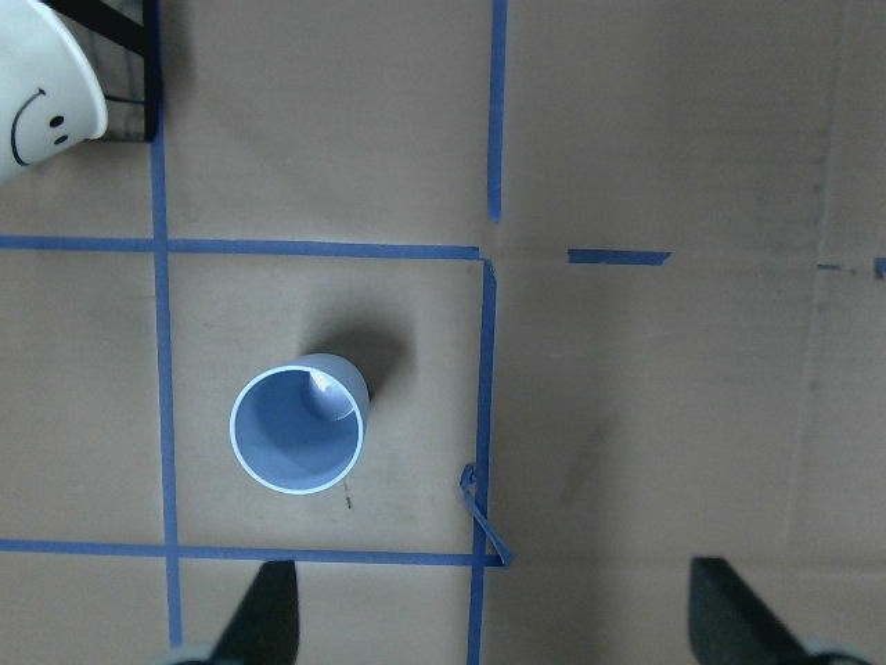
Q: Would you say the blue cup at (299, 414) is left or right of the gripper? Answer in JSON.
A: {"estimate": "left"}
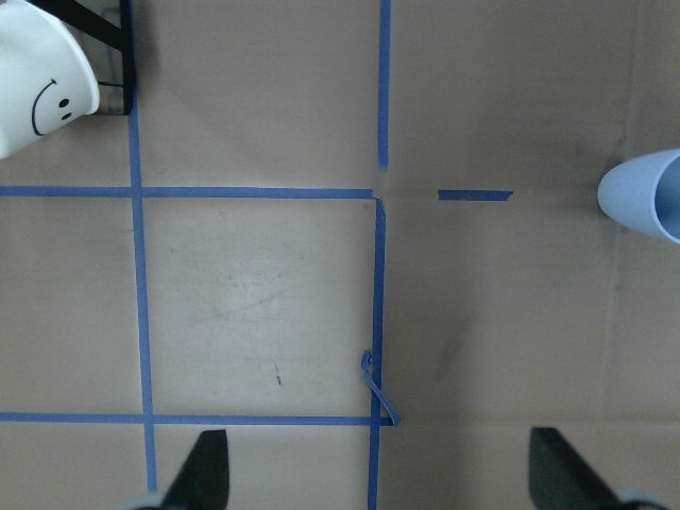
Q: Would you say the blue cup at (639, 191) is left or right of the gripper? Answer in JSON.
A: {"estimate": "right"}
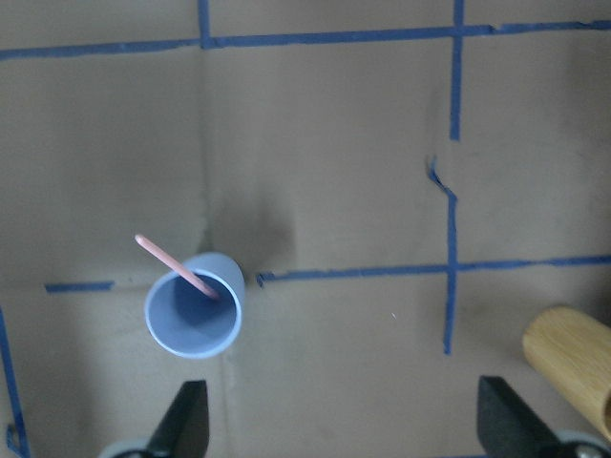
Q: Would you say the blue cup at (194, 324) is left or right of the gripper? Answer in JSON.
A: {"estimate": "left"}
